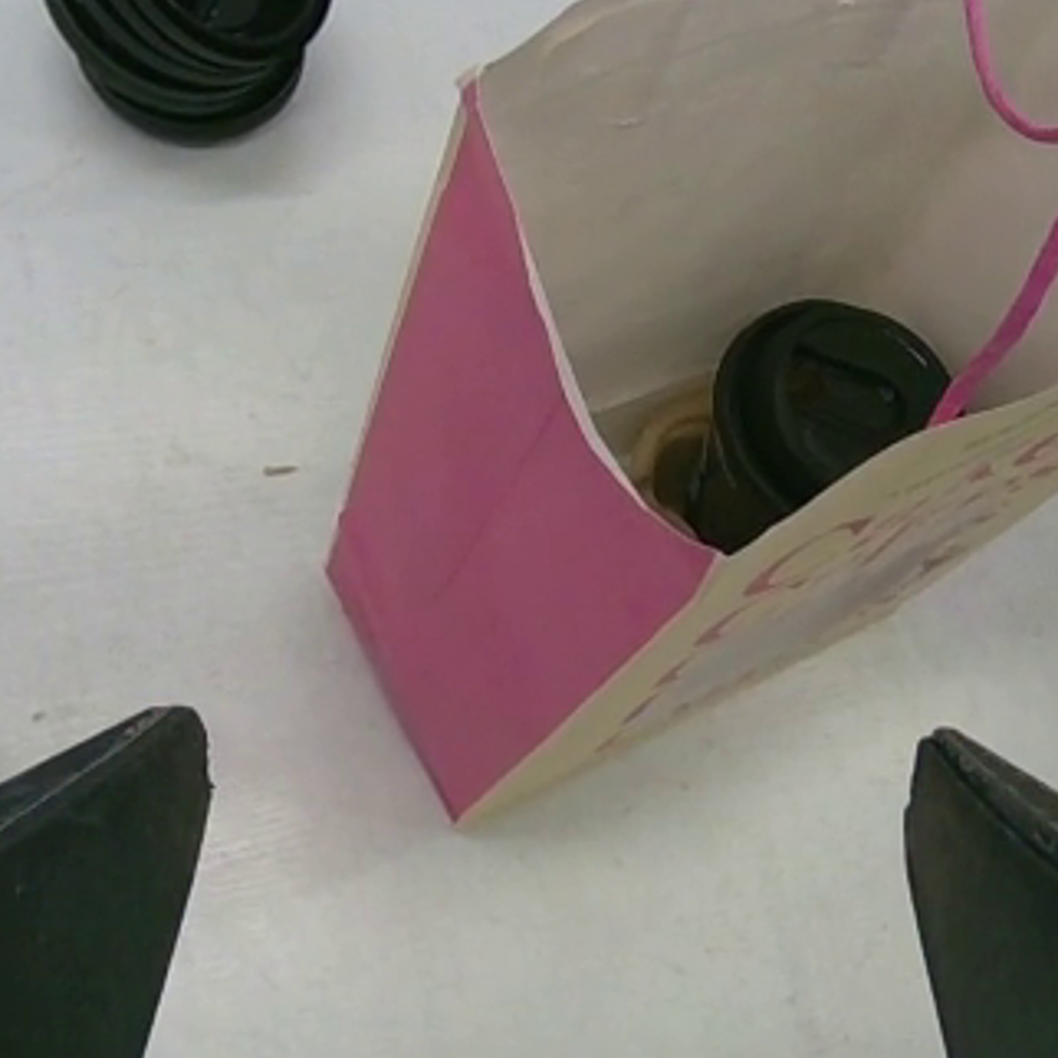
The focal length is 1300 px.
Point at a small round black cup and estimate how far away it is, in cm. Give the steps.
Location: (823, 386)
Edges: (699, 467), (907, 329)
Size in the image = √((907 - 699)² + (467 - 329)²) = 250 px
True size ≈ 8.3 cm
Depth = focal length × true size / size in the image = 1300 × 8.3 / 250 = 43.2 cm
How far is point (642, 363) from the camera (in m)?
0.458
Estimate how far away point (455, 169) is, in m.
0.249
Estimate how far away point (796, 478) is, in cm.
40.9
